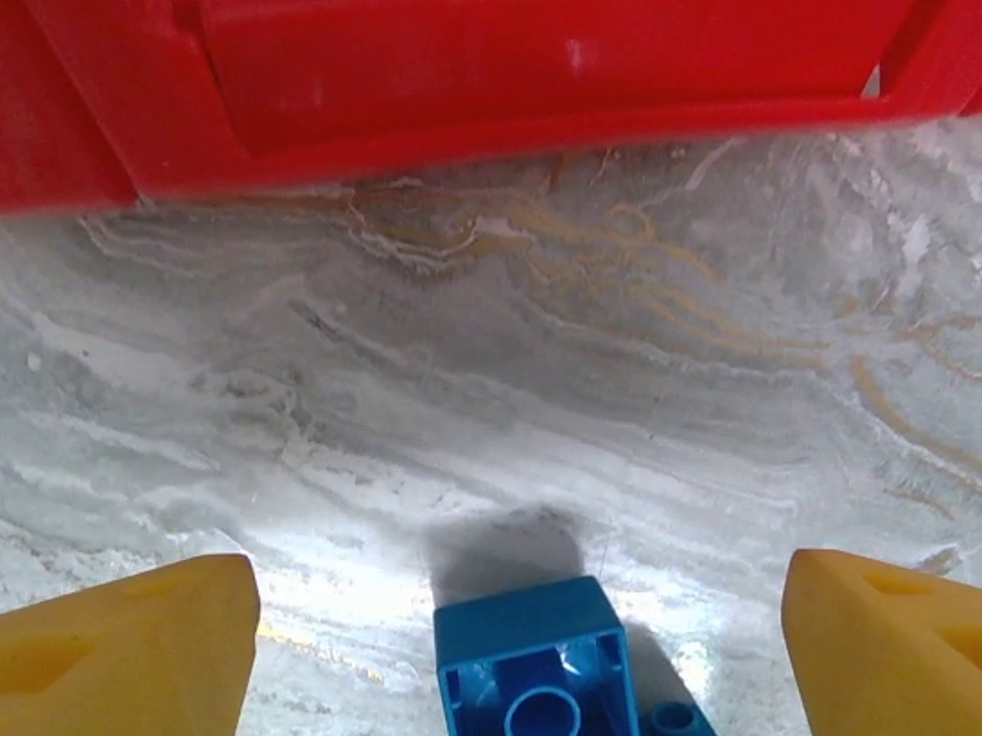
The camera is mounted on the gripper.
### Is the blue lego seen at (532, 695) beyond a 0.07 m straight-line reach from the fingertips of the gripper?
No

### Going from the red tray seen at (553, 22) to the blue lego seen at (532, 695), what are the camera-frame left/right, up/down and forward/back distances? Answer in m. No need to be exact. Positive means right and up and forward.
[+0.00, -0.10, +0.04]

